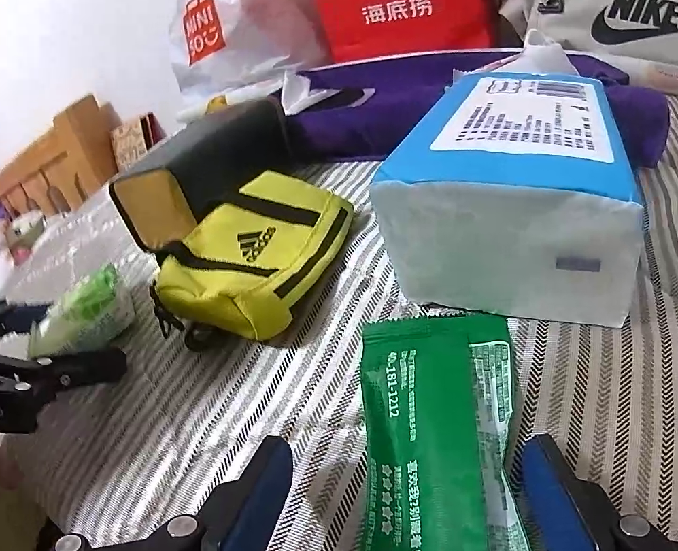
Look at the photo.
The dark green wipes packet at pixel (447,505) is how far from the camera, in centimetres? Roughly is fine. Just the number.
10
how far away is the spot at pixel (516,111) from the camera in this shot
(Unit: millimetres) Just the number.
157
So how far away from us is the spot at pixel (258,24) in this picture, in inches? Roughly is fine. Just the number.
20
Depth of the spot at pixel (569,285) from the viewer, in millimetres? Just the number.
126
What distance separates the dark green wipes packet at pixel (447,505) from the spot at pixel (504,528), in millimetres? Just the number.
17
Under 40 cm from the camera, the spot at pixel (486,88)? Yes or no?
Yes.
